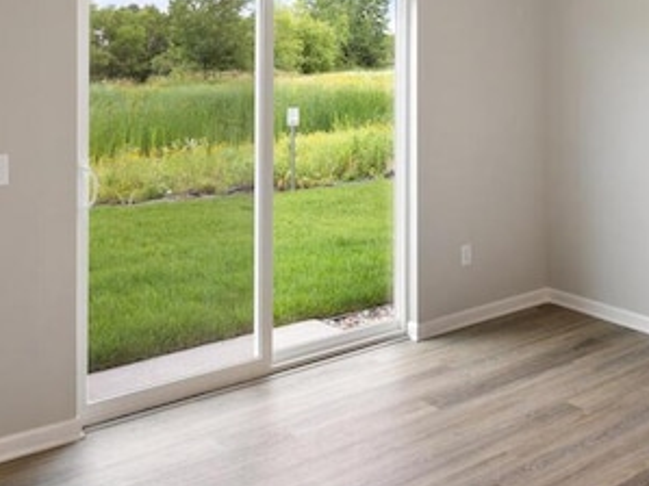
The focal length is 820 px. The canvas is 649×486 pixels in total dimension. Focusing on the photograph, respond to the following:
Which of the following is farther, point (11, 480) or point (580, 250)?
point (580, 250)

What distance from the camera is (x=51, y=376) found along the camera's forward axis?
3485 mm

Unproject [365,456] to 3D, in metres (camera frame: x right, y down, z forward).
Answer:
(0.17, 0.82, 3.21)

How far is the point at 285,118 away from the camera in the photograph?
4010 mm

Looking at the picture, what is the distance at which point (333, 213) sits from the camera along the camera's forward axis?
4.28m

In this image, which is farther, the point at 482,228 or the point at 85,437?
the point at 482,228

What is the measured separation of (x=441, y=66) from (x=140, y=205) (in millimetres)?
1796

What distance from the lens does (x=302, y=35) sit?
403 cm

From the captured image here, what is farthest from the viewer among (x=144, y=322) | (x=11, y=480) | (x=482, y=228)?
(x=482, y=228)

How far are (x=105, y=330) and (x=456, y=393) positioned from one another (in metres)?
1.57

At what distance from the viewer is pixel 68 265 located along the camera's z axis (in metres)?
3.47

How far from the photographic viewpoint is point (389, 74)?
440 cm

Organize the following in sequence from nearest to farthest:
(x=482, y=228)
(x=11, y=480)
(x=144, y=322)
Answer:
(x=11, y=480), (x=144, y=322), (x=482, y=228)

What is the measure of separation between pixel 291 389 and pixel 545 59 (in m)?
2.52

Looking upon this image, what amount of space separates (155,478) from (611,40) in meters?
3.24

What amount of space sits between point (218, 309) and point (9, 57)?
141cm

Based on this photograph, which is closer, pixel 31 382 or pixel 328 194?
pixel 31 382

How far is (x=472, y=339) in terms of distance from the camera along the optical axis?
14.7 ft

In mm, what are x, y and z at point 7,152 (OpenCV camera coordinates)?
(-1168, -345, 3268)

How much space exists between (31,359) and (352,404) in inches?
51.7

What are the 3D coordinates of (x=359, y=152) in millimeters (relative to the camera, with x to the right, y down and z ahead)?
(191, -480, 4342)

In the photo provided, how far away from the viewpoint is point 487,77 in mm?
4607

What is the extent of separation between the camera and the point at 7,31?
3214 millimetres
